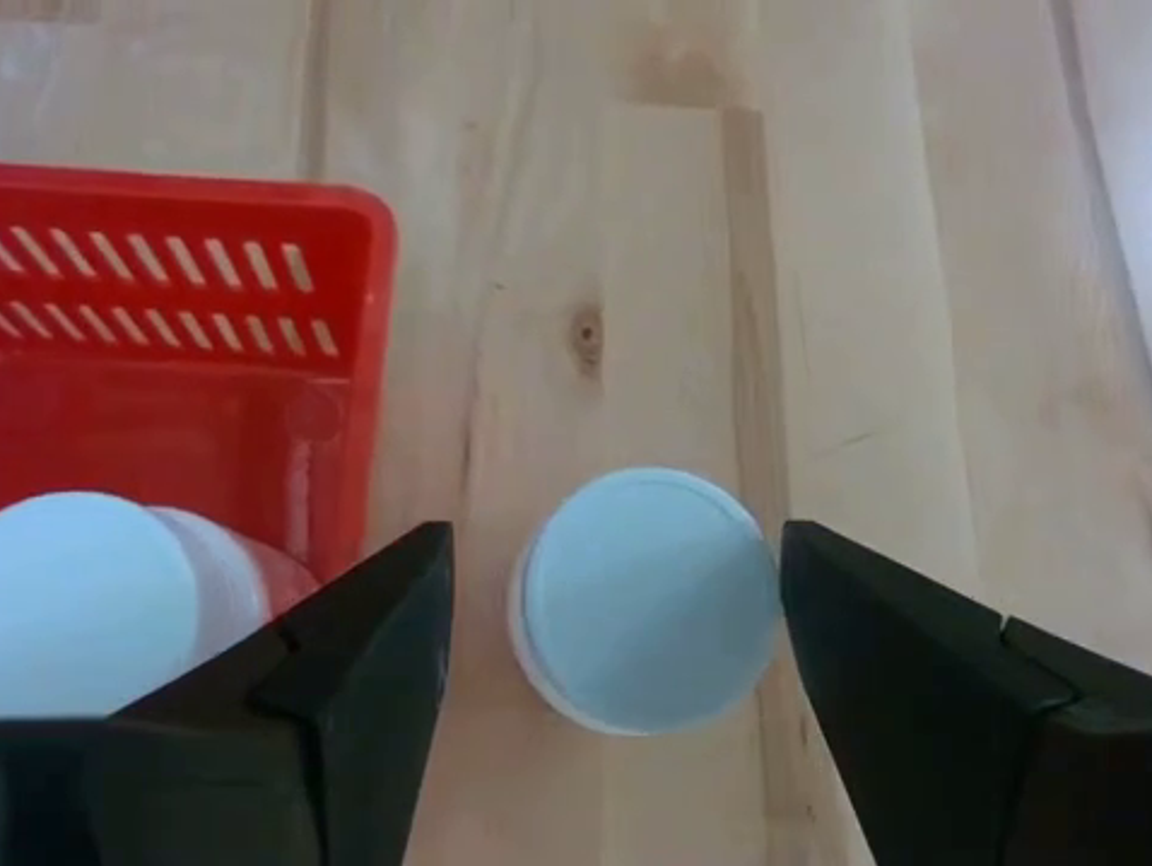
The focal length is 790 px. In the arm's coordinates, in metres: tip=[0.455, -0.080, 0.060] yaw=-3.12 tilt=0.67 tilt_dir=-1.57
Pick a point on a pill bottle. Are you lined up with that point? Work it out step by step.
Pill bottle: pixel (644, 599)
Where the gripper would land if lowered vertically: (637, 561)
Error right in the picture ≈ 0.001 m
Error up in the picture ≈ -0.006 m
Picture right, in the arm's axes = (cos(yaw), sin(yaw)) = (cos(-3.12), sin(-3.12)) = (-1.000, -0.022)
Picture up, in the arm's axes = (-sin(yaw), cos(yaw)) = (0.022, -1.000)
Move = error right × picture right + error up × picture up = 0.001 × (-1.000, -0.022) + (-0.006) × (0.022, -1.000) = (-0.001, 0.006) m
Target = tip + move = (0.455, -0.080) + (-0.001, 0.006) = (0.454, -0.074) m
Length of the move = √((-0.001)² + 0.006²) = 0.006 m
Lined up (within 0.02 m)? 0.006 < 0.02, so yes
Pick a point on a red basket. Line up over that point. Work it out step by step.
Red basket: pixel (109, 242)
Where the gripper would land if lowered vertically: (637, 561)
Error right in the picture ≈ -0.095 m
Error up in the picture ≈ 0.061 m
Picture right, in the arm's axes = (cos(yaw), sin(yaw)) = (cos(-3.12), sin(-3.12)) = (-1.000, -0.022)
Picture up, in the arm's axes = (-sin(yaw), cos(yaw)) = (0.022, -1.000)
Move = error right × picture right + error up × picture up = -0.095 × (-1.000, -0.022) + 0.061 × (0.022, -1.000) = (0.096, -0.059) m
Target = tip + move = (0.455, -0.080) + (0.096, -0.059) = (0.551, -0.139) m
Length of the move = √(0.096² + (-0.059)²) = 0.113 m
Lined up to begin with (within 0.02 m)? 0.113 ≥ 0.02, so no
